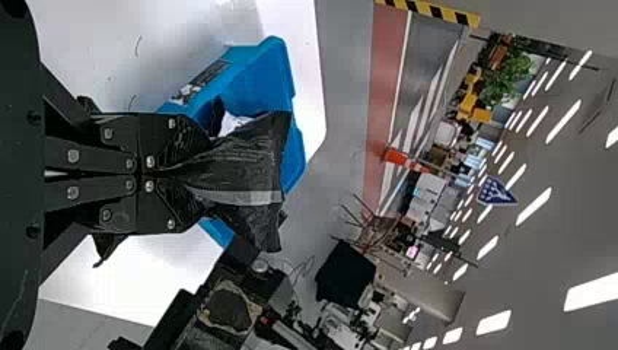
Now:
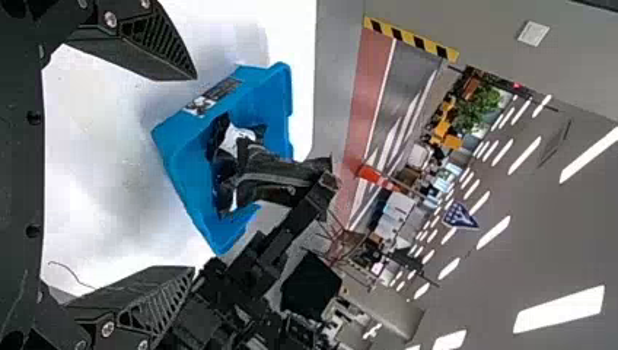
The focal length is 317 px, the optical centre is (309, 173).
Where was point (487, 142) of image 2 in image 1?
[519, 111]
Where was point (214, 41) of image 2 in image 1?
[195, 20]
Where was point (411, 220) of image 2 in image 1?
[443, 201]
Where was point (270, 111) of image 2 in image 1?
[271, 95]
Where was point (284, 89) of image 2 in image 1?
[282, 67]
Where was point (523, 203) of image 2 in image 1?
[565, 173]
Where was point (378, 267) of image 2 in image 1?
[412, 251]
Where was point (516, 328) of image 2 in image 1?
[567, 306]
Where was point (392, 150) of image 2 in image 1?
[418, 131]
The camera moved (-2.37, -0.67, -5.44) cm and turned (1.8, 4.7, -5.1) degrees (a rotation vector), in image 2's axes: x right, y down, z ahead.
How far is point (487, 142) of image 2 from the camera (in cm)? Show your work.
Match in image 1: (519, 111)
Lens distortion: small
With the camera's turn undone = (519, 111) rotated by (-1.8, -4.7, 5.1) degrees = (487, 141)
Disparity in y = 141 - 142 = -1 px, too small to triangulate
Estimated depth ~ 910.8 cm
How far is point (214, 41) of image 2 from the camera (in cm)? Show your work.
Match in image 1: (195, 20)
Lens distortion: small
With the camera's turn undone = (195, 20) rotated by (-1.8, -4.7, 5.1) degrees = (181, 17)
Disparity in x = 181 - 214 = -33 px
Pixels from centre = 181 - 309 = -128 px
Depth = (focal length * move right - pixels from centre * move ahead) / disparity = (317 * (-2.37) - (-128) * (-5.44)) / (-33) = (-751.29 - 696.32) / (-33) = -1447.61 / (-33) = 43.9 cm
